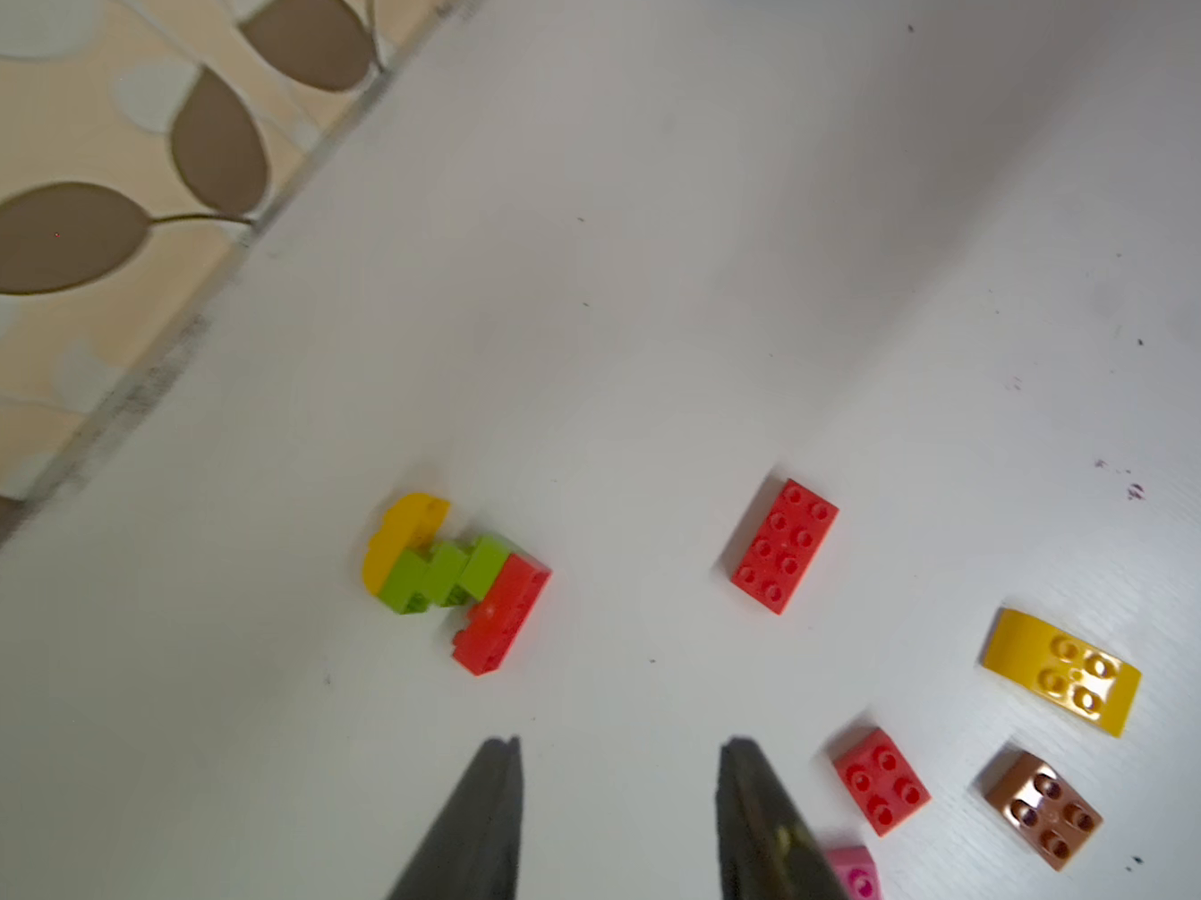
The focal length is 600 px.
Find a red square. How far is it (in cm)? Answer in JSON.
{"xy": [875, 773], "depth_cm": 29.4}
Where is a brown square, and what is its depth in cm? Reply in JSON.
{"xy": [1043, 806], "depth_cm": 28.0}
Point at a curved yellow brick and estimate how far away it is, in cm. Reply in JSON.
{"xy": [416, 515], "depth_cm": 36.2}
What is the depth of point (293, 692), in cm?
37.8
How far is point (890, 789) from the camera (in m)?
0.29
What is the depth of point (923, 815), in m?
0.30
